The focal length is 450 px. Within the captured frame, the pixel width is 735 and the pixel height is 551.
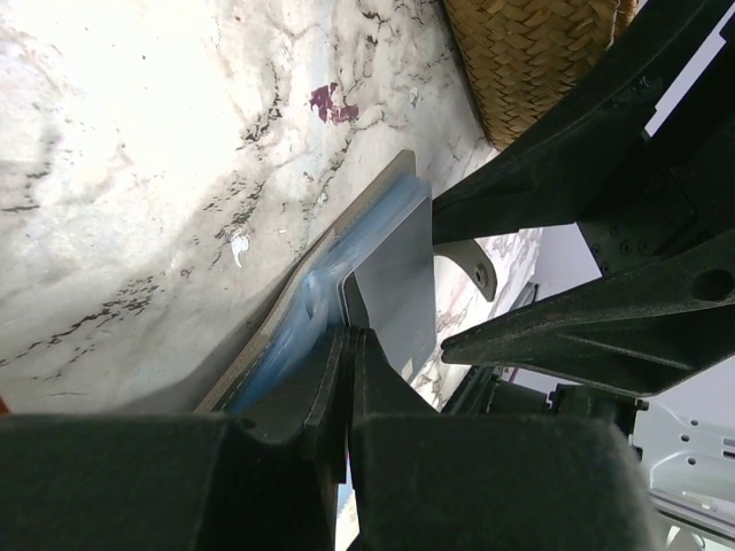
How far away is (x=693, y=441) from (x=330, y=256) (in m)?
0.385

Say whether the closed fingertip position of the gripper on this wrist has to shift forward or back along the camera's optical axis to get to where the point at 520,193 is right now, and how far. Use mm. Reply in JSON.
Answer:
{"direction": "forward", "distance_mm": 31}

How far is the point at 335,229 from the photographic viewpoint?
0.465 ft

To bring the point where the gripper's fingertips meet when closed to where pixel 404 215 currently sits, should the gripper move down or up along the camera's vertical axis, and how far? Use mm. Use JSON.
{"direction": "up", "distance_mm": 42}

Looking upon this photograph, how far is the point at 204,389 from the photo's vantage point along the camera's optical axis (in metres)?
0.107

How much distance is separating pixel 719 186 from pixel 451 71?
0.113 meters

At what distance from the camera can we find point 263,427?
0.232 feet

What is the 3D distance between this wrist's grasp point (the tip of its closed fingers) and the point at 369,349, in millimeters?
30

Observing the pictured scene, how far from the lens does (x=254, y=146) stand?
0.337 feet

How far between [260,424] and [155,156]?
5.1 cm

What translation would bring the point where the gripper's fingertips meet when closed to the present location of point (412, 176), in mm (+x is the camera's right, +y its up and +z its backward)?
(23, 59, -25)

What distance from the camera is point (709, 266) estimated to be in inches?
4.54

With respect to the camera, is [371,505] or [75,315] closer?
[371,505]

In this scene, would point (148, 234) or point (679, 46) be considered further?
point (679, 46)

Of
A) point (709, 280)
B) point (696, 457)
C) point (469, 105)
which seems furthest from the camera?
point (696, 457)

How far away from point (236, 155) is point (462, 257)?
0.415 feet

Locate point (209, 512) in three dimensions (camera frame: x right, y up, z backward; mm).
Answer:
(-12, -17, -32)

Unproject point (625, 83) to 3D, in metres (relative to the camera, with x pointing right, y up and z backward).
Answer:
(0.084, 0.065, -0.146)

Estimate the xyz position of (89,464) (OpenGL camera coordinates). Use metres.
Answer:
(-0.020, -0.013, -0.031)

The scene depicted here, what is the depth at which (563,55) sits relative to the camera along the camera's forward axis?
17.4 cm

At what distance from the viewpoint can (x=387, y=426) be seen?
0.033 m

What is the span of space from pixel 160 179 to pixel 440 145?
150 mm

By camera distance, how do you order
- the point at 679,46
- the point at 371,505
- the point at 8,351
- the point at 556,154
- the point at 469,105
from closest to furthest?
1. the point at 371,505
2. the point at 8,351
3. the point at 679,46
4. the point at 556,154
5. the point at 469,105

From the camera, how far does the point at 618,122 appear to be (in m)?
0.157

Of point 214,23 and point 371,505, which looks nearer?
point 371,505

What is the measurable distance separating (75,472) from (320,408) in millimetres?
53

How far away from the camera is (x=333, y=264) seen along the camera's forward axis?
0.135m
